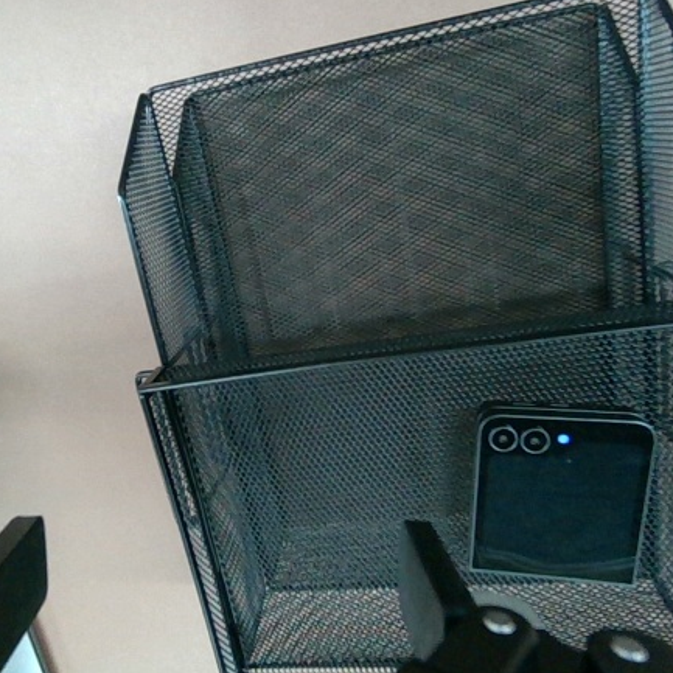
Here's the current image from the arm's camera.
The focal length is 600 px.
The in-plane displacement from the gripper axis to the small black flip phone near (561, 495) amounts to 14 centimetres right and 3 centimetres down.
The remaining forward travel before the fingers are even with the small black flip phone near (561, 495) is 9 centimetres.
